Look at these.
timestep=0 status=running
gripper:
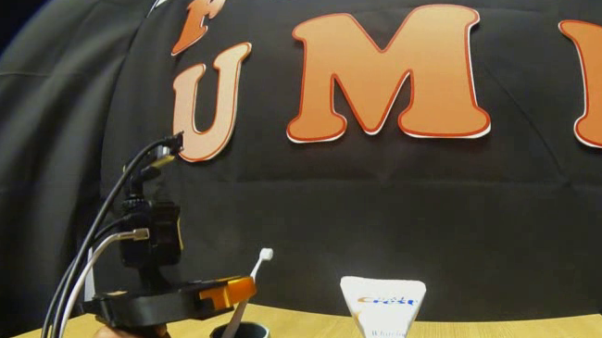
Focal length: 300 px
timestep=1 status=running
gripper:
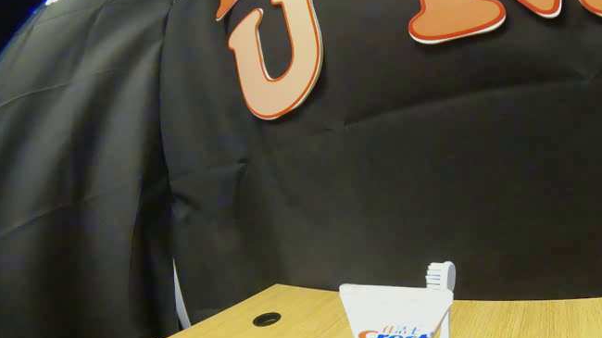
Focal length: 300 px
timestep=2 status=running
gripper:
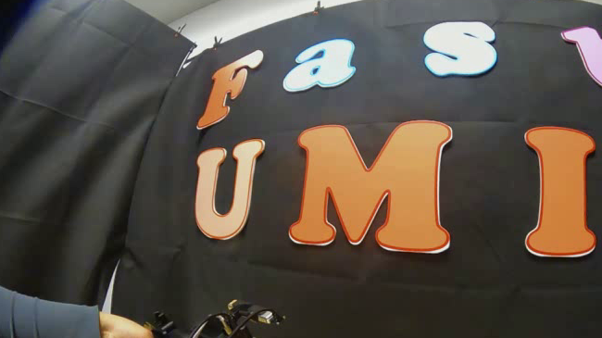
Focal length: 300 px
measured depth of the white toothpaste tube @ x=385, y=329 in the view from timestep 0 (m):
0.124
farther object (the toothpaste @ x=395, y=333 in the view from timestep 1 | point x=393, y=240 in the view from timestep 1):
point x=393, y=240 in the view from timestep 1
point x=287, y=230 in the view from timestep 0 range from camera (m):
0.552
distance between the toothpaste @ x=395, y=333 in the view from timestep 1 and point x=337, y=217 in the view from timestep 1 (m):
0.340
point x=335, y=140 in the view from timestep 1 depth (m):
0.424
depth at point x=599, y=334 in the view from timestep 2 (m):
0.238
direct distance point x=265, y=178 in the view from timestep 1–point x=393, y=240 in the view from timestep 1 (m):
0.287
